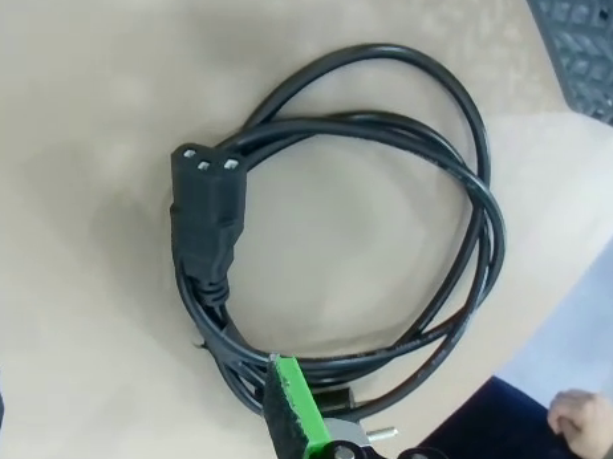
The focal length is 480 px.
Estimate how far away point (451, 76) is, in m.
0.191
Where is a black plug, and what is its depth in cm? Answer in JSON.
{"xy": [208, 177], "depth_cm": 13.8}
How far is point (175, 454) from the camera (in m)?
0.222
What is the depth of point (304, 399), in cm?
10.6
